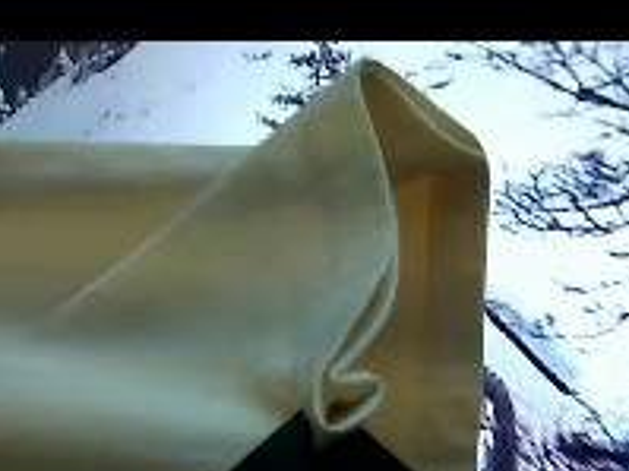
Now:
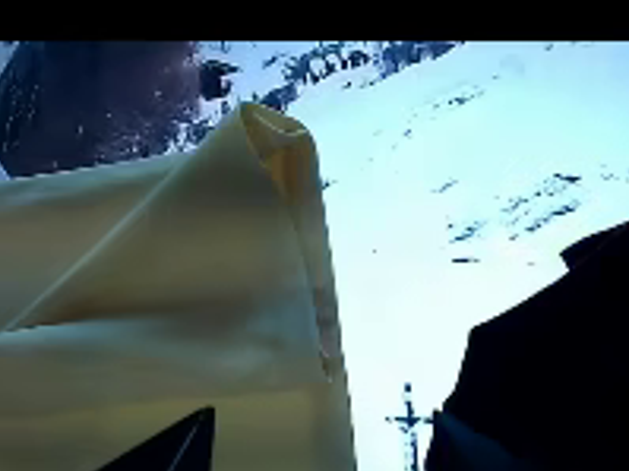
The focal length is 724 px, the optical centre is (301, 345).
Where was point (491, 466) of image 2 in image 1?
on the gripper
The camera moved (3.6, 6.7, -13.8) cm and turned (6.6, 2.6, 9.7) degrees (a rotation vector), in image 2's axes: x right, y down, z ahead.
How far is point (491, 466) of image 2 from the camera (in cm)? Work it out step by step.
Same point in image 1: it moves with the camera, so can't triangulate
Depth by eye ≈ 13.2 cm
